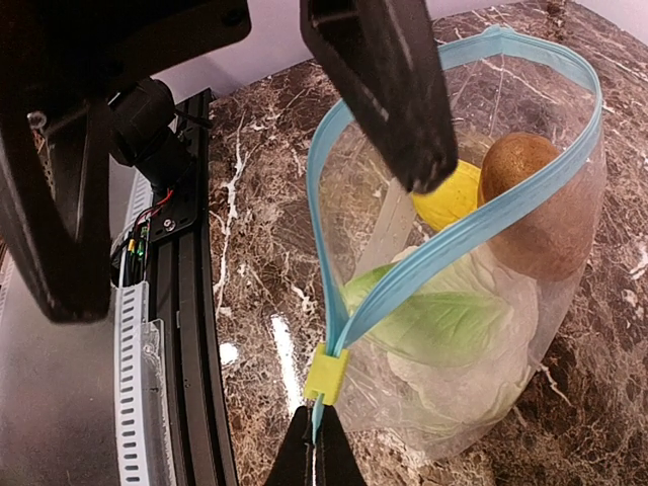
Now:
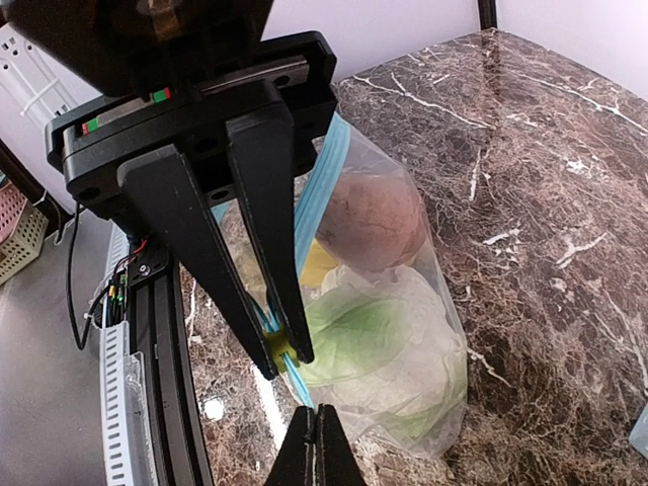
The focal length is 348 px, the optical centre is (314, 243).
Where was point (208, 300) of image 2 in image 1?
[241, 265]
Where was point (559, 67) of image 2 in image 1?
[634, 51]
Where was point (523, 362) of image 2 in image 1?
[587, 381]
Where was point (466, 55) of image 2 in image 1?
[536, 21]
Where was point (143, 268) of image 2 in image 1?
[167, 223]
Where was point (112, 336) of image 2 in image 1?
[130, 297]
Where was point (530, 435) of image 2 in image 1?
[581, 461]
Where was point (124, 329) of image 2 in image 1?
[142, 291]
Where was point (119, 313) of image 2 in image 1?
[139, 270]
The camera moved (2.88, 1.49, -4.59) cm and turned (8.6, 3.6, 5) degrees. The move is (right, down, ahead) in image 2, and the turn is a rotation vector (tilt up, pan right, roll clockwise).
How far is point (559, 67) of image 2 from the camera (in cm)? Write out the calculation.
In image 1: (634, 51)
Lens distortion: too large to triangulate
Estimated depth ≈ 42.4 cm
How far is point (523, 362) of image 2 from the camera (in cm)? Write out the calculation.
In image 1: (587, 381)
Lens distortion: too large to triangulate
Estimated depth ≈ 21.7 cm
